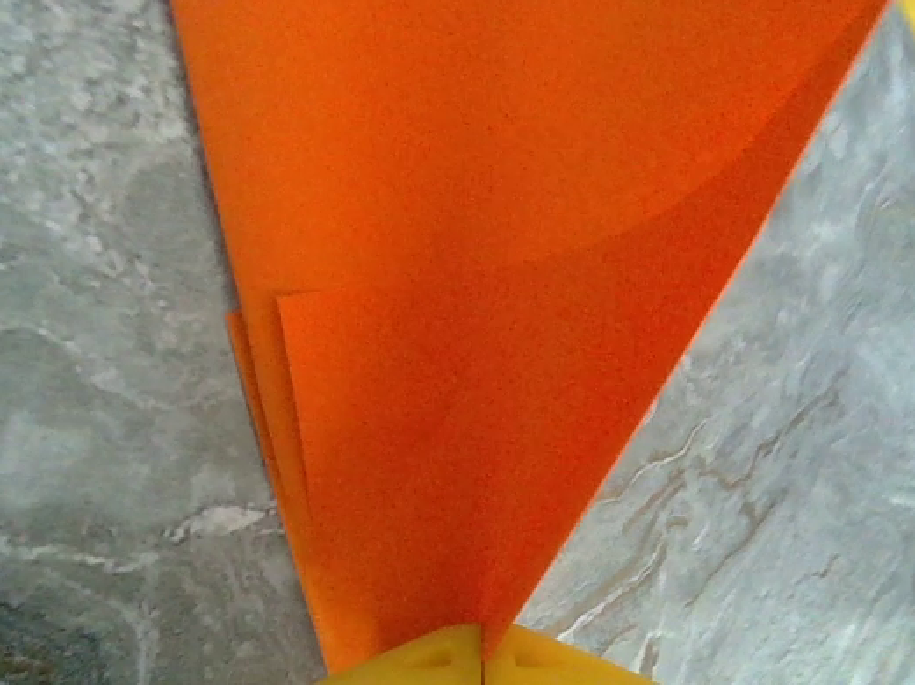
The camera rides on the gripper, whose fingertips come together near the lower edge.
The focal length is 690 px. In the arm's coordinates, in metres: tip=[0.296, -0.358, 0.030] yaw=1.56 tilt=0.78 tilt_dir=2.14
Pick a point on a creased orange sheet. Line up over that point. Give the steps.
Creased orange sheet: at (492, 192)
Where the gripper would land: (420, 634)
Offset right in the picture ≈ 0.010 m
Offset up in the picture ≈ 0.066 m
Picture right, in the arm's axes = (cos(yaw), sin(yaw)) = (cos(1.56), sin(1.56)) = (0.011, 1.000)
Picture up, in the arm's axes = (-sin(yaw), cos(yaw)) = (-1.000, 0.011)
Move = offset right × picture right + offset up × picture up = 0.010 × (0.011, 1.000) + 0.066 × (-1.000, 0.011) = (-0.066, 0.011) m
Goal = tip + move = (0.296, -0.358) + (-0.066, 0.011) = (0.230, -0.347) m
Distance to move = √((-0.066)² + 0.011²) = 0.067 m
Already lined up (within 0.02 m)? 0.067 ≥ 0.02, so no
